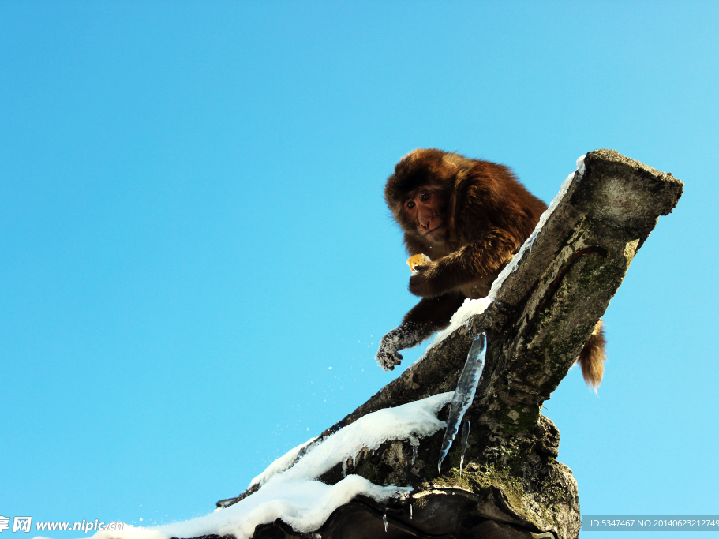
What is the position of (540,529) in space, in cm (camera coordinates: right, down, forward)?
(76, 109, 238)

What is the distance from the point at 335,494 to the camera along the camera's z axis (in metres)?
2.45

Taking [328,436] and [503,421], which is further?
[328,436]

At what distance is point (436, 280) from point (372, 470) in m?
1.64

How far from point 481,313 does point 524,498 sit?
84 centimetres

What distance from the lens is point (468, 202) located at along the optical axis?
4311mm

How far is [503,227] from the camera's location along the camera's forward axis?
4.15 m

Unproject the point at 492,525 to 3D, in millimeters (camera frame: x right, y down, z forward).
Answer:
(581, 1113, 2460)

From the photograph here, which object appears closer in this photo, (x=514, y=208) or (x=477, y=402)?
(x=477, y=402)

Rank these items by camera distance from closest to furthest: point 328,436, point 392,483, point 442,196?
point 392,483 → point 328,436 → point 442,196

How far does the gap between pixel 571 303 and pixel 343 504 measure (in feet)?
4.15

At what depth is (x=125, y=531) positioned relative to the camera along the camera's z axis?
2706 millimetres

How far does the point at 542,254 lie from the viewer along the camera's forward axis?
238 cm

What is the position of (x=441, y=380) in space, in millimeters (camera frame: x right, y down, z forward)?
(458, 621, 3155)

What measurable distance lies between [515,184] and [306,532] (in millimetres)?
3311

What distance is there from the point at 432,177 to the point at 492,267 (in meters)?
1.14

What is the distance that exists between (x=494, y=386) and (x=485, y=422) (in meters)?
0.18

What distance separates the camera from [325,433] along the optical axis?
3.85 m

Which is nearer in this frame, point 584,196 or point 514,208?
point 584,196

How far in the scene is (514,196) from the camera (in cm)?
440

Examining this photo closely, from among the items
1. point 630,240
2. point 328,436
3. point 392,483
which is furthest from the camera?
point 328,436

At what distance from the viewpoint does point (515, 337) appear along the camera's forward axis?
245 centimetres

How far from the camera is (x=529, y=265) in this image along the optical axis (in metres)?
2.42
